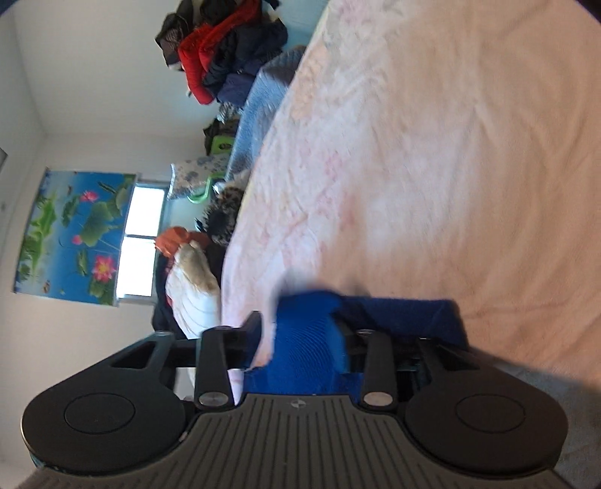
From the lens, the spot at pixel (x=296, y=20) is about 100.9 cm away.
From the lens, the spot at pixel (x=221, y=131) is about 217.1 cm away.
From the lens, the spot at pixel (x=409, y=369) is about 7.7 cm away.
From the lens, the spot at pixel (x=145, y=116) is about 202.8 cm away.
From the lens, the spot at pixel (x=401, y=291) is about 12.5 cm away.
